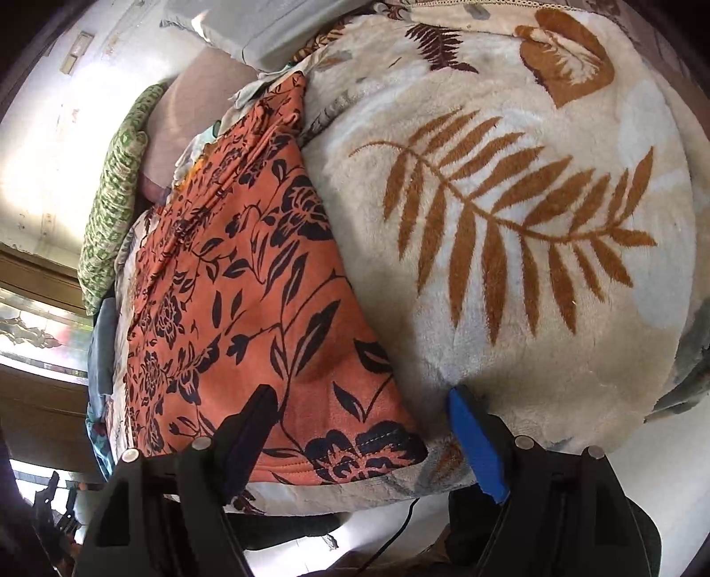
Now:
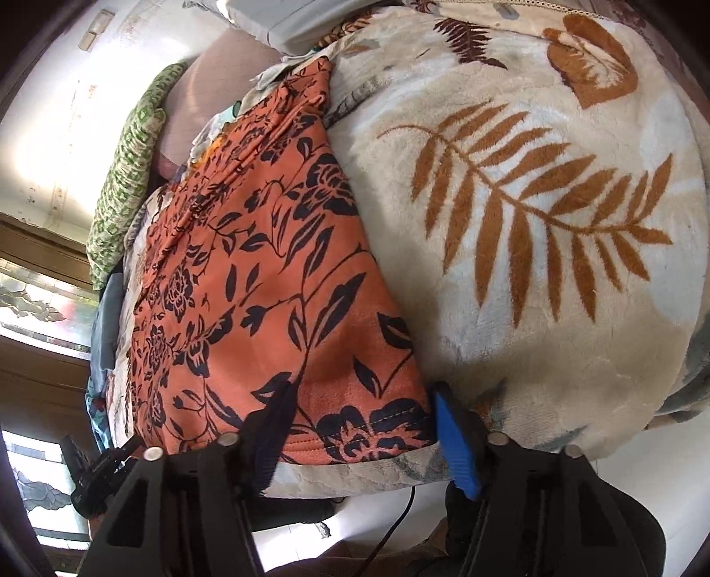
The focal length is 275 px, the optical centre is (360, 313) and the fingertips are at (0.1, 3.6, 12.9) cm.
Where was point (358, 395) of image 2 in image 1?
[342, 419]
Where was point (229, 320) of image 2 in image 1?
[215, 349]
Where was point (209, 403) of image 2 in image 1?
[203, 429]
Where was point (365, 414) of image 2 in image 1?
[351, 437]
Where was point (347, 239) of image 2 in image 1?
[321, 266]
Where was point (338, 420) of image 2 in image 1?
[324, 444]
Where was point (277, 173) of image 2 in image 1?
[254, 197]
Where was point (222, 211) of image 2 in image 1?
[204, 236]
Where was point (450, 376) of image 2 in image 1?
[431, 395]
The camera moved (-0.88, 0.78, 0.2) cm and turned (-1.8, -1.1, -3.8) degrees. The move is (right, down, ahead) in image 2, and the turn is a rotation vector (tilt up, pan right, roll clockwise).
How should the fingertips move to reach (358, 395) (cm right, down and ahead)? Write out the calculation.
Same point in image 1: (342, 419)
Lens distortion: too large to triangulate
Depth by eye ≈ 12.1 cm
Right of the camera = (x - centre x) * depth / focal length = (358 - 360) * 12.1 / 275 = -0.1 cm
Down from the camera = (y - centre y) * depth / focal length = (395 - 313) * 12.1 / 275 = 3.6 cm
From the fingertips = (right, down, depth) - fingertips = (-0.1, 3.6, 12.1) - (0.1, 3.6, 12.9) = (-0.2, 0.0, -0.8) cm
Between the fingers? yes
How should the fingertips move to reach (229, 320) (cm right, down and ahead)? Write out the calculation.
Same point in image 1: (215, 349)
Lens distortion: too large to triangulate
Depth by eye ≈ 16.1 cm
Right of the camera ≈ -8.4 cm
Down from the camera ≈ 0.5 cm
From the fingertips = (right, down, depth) - fingertips = (-8.4, 0.5, 16.1) - (0.1, 3.6, 12.9) = (-8.5, -3.1, 3.2) cm
Between the fingers? no
